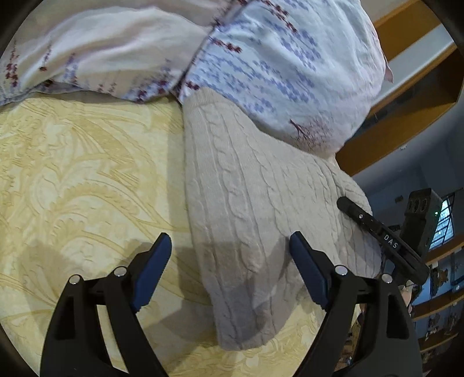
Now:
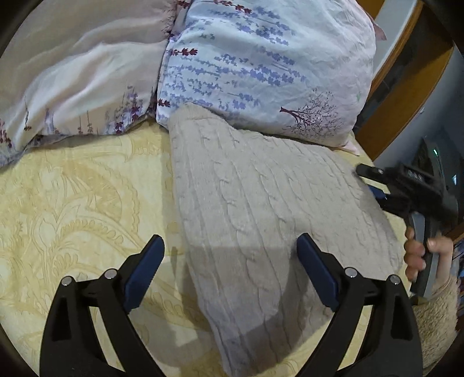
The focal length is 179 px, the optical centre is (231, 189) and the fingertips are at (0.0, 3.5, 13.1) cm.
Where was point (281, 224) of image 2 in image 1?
[276, 214]
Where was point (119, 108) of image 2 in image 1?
[149, 77]
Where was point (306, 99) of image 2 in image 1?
[312, 118]
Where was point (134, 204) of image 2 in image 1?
[152, 178]
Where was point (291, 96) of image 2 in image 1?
[301, 112]
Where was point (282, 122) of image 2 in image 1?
[287, 132]
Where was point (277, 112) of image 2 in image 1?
[286, 123]
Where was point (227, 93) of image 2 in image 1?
[252, 95]
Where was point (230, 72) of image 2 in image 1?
[262, 78]
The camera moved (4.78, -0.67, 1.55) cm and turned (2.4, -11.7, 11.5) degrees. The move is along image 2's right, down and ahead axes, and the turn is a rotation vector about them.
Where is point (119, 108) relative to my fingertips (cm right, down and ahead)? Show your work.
In image 1: (149, 77)
Lens distortion: too large to triangulate
Depth ≈ 15.6 cm
Right of the camera ≈ -12.6 cm
Down from the camera ≈ -9.1 cm
Offset = (right, down, depth) - fingertips = (-12.6, -9.1, 15.6) - (0.0, 3.5, 13.1) = (-12.6, -12.6, 2.5) cm
Would closing now pinch that exact spot? no
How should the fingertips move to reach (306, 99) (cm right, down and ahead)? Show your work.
In image 1: (312, 118)
Lens distortion: large, but it mostly cancels out here
With the camera's turn undone = (312, 118) rotated by (-2.4, 11.7, -11.5) degrees = (341, 99)
Disparity in x = 341 - 306 = 35 px
Pixels from centre = 341 - 231 = 110 px
Depth = (focal length × move right - pixels from centre × move ahead) / disparity = (179 × 4.78 - 110 × 1.55) / 35 = (855.62 - 170.5) / 35 = 685.12 / 35 = 19.6 cm
Right of the camera ≈ 9.7 cm
Down from the camera ≈ -11.7 cm
Offset = (right, down, depth) - fingertips = (9.7, -11.7, 19.6) - (0.0, 3.5, 13.1) = (9.7, -15.2, 6.5) cm
Would closing now pinch that exact spot? no
